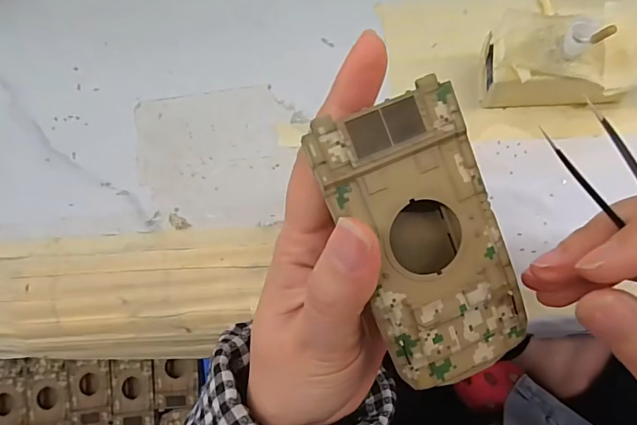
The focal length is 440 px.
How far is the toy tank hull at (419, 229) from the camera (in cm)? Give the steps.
Endpoints: (373, 106), (476, 373)
Physical span: about 10.0 cm
Span in the image = sqrt((476 - 373)^2 + (373 - 106)^2) = 286 px
Distance = focal length * physical span / span in the image = 440 * 10.0 / 286 = 15.4 cm
